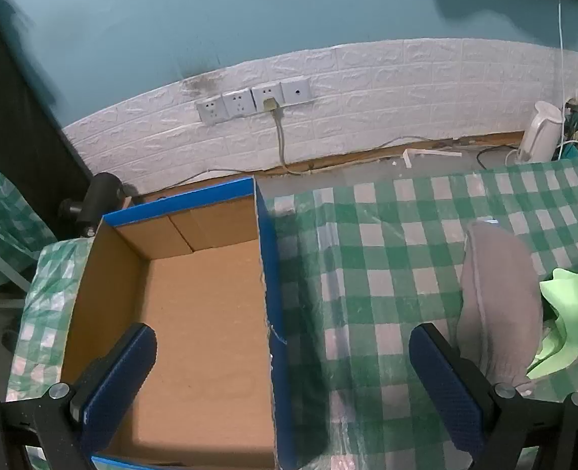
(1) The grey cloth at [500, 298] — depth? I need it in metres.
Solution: 0.252 m
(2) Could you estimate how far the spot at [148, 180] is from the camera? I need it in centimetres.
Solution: 104.0 cm
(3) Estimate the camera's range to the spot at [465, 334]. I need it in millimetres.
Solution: 254 mm
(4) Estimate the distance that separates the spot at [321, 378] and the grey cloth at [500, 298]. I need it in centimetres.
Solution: 20.2 cm
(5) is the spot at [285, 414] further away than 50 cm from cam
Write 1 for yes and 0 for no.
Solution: 0
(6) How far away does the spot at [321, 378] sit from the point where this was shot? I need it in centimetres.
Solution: 29.8 cm
